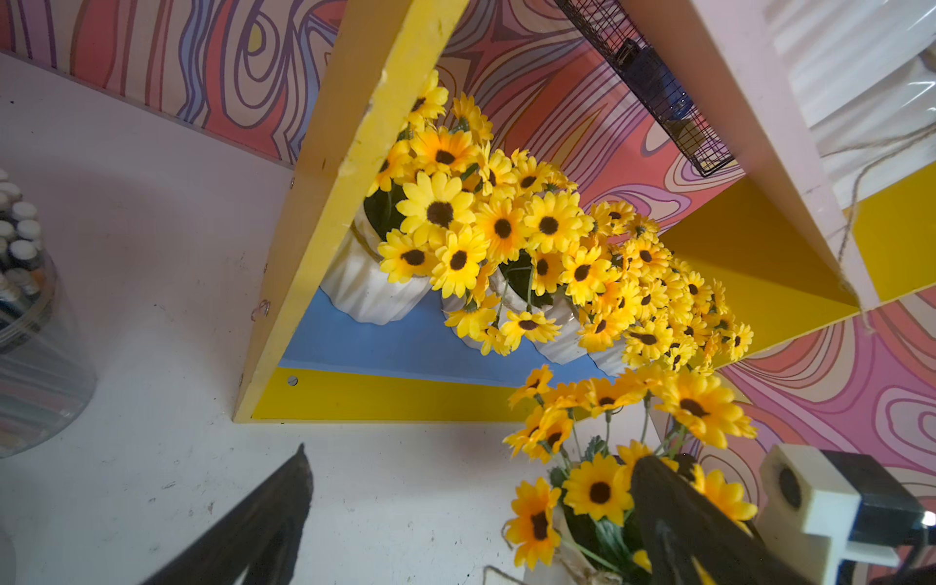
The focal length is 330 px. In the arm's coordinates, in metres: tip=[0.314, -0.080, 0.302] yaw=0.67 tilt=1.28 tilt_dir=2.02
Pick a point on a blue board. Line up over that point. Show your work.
Blue board: at (411, 348)
Going straight down, the gripper lands at: (257, 558)
Offset right in the image ≈ 0.043 m
Offset up in the image ≈ 0.130 m
Image right, in the arm's axes = (cos(yaw), sin(yaw)) = (cos(0.67), sin(0.67)) = (0.784, 0.621)
Image up, in the arm's axes = (-sin(yaw), cos(yaw)) = (-0.621, 0.784)
Move = offset right * image right + offset up * image up = 0.043 * (0.784, 0.621) + 0.130 * (-0.621, 0.784) = (-0.047, 0.129) m
New position = tip + move = (0.314, -0.080) + (-0.047, 0.129) = (0.267, 0.049) m
Distance to move = sqrt((-0.047)^2 + 0.129^2) = 0.137 m
Lined up already (within 0.02 m)? 0.137 >= 0.02, so no
